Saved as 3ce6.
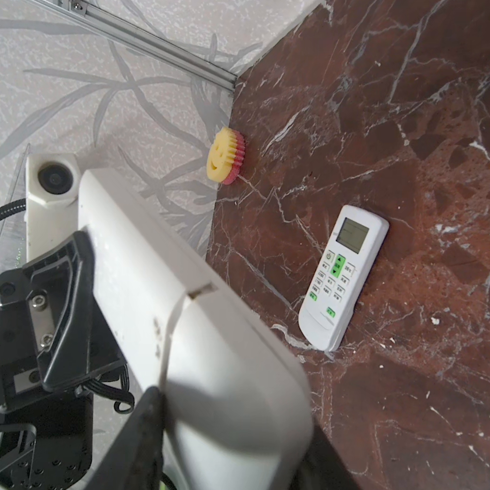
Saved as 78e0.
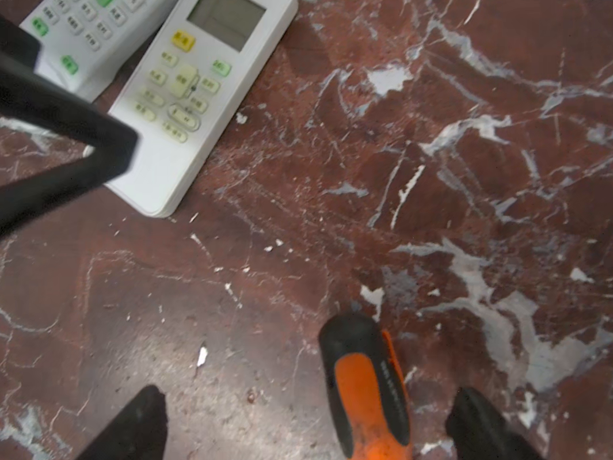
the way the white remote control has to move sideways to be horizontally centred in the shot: right.
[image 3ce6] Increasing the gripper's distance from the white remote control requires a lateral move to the left.
